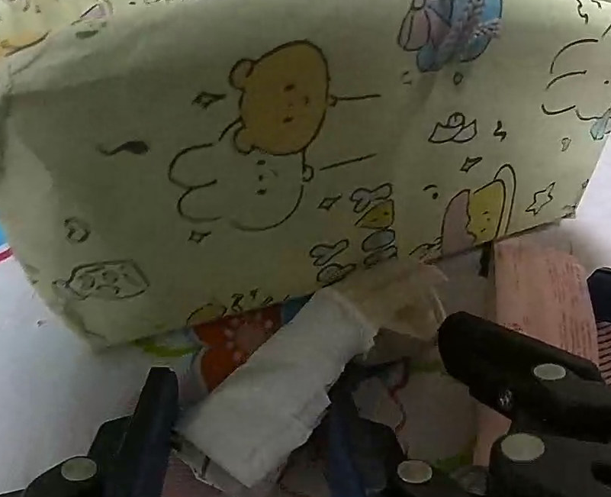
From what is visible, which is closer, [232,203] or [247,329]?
[232,203]

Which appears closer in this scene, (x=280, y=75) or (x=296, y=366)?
(x=280, y=75)

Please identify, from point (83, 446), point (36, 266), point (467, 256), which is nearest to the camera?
point (36, 266)

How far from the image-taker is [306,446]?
11.8 centimetres

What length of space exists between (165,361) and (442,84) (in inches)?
4.21

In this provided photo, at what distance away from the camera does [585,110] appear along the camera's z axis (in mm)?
128

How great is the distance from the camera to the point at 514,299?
0.483 ft

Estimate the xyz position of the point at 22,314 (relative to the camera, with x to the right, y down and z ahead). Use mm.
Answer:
(-97, 23, 139)

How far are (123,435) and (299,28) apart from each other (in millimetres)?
82

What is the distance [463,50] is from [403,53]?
0.017 metres

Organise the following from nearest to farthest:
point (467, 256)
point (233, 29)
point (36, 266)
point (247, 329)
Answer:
point (233, 29)
point (36, 266)
point (247, 329)
point (467, 256)

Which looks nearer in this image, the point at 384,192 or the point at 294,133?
the point at 294,133

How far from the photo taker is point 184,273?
0.350 feet

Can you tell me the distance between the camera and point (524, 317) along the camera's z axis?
14.2 centimetres

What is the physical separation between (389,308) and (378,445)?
0.047 meters

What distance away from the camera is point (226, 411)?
10.2 centimetres

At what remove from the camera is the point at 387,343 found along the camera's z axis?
0.124 metres

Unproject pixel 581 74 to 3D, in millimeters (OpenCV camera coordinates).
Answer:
(83, -50, 114)

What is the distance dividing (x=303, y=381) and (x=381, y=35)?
76mm

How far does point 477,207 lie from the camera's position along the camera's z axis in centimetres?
13.9

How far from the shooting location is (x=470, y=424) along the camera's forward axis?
0.124 metres

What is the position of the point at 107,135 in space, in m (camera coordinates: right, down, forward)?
(-0.032, -0.019, 0.071)
